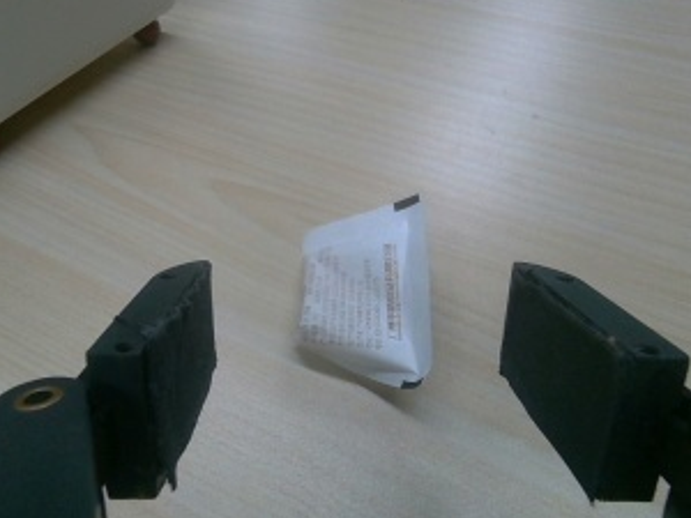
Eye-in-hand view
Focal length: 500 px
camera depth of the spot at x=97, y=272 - 184 mm
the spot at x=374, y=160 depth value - 234 mm
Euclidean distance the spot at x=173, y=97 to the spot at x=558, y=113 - 200 mm
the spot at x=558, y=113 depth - 264 mm
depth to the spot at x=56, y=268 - 185 mm
